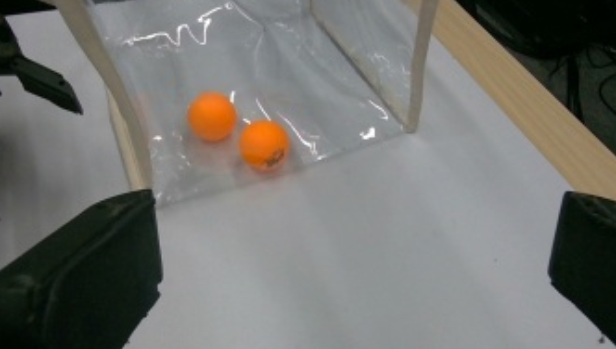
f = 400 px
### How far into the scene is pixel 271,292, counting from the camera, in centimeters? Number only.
27.9

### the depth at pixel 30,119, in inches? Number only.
13.9

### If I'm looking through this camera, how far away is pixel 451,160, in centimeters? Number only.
35.7

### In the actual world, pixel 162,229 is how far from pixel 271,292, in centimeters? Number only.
9.6

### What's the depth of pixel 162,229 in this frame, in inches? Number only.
11.9

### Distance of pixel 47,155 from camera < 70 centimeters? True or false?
true

